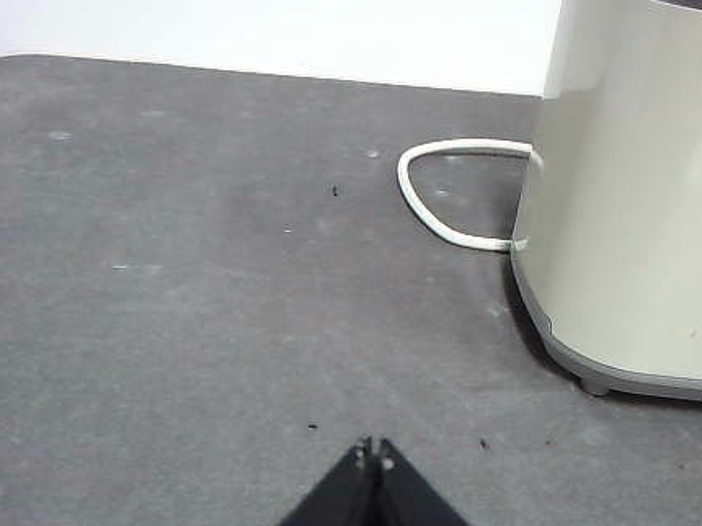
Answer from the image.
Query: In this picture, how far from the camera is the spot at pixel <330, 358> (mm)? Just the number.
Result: 361
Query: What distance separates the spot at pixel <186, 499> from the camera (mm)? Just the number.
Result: 279
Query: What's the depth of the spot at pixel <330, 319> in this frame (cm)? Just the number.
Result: 39
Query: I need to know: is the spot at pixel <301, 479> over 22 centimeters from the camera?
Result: yes
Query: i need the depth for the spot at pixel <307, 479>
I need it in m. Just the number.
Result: 0.29
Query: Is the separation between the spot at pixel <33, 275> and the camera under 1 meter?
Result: yes
